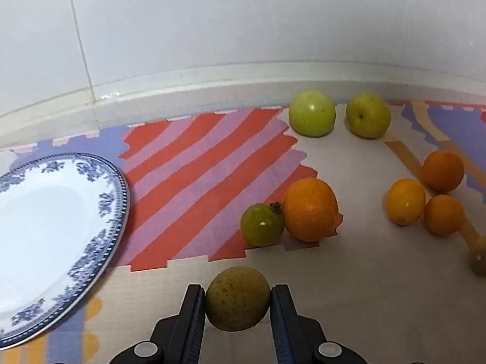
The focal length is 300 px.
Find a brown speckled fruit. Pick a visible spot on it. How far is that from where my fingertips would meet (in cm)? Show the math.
Where the fingertips would meet: pixel (236, 295), depth: about 13.1 cm
Brown speckled fruit: pixel (239, 294), depth: about 11.1 cm
Ahead = object depth - fingertip depth = 11.1 - 13.1 = -2.0 cm
Right of the fingertips: about 0.1 cm
Down from the fingertips: about -0.6 cm
Straight-line distance = sqrt(ahead^2 + right^2 + down^2) = sqrt((-2.0)^2 + 0.1^2 + (-0.6)^2) = 2.1 cm
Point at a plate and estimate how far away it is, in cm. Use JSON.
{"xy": [29, 246], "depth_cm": 20.3}
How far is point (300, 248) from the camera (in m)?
0.198
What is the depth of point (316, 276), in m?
0.183
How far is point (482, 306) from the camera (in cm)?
15.1
